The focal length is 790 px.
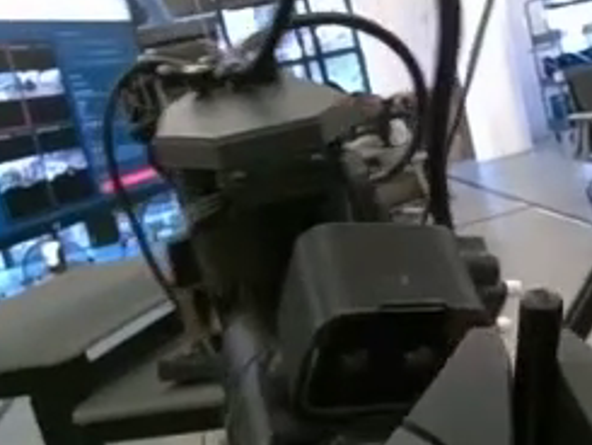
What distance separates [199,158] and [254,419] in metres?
0.08

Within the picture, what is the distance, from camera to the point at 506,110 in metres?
5.35

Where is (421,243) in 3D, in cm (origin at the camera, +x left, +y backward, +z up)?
(-3.5, -21.6, -0.6)

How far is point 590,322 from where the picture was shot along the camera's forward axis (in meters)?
0.62

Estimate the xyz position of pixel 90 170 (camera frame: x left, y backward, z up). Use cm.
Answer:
(33.8, -142.3, 8.9)

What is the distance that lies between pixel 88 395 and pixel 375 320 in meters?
0.95

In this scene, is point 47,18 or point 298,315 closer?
point 298,315

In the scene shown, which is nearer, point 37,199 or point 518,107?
point 37,199

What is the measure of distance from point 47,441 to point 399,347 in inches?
38.54

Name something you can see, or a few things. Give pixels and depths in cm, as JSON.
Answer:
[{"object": "thin dark paintbrush", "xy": [530, 359], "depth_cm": 9.0}]

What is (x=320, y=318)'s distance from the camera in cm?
20.0

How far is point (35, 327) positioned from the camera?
123.9 centimetres

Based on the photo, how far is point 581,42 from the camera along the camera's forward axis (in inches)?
195.39

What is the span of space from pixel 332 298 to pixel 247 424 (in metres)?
0.07

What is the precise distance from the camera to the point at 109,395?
1064 millimetres

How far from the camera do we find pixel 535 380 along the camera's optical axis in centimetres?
8.7

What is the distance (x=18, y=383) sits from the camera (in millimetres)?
1079

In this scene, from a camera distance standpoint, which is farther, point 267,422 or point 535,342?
point 267,422
